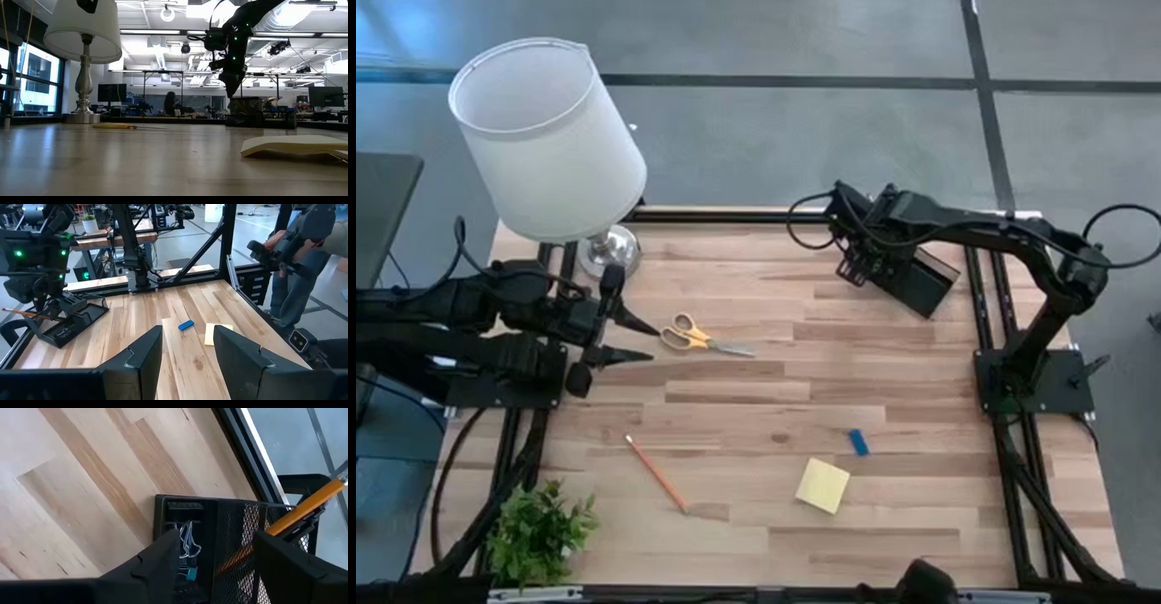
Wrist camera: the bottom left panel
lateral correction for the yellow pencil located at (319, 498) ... right
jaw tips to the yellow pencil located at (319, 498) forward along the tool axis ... 0.025 meters
